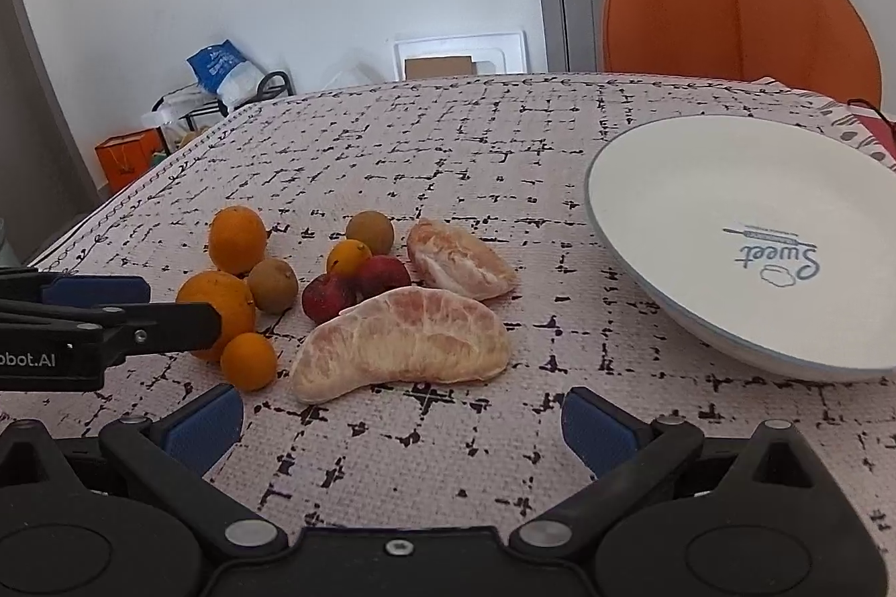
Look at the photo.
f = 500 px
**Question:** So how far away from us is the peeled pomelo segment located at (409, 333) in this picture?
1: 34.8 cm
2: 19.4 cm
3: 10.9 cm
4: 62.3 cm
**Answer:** 2

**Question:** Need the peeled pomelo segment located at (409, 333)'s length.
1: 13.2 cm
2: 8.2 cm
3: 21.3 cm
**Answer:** 2

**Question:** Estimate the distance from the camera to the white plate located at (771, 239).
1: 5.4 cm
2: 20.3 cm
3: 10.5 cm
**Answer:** 2

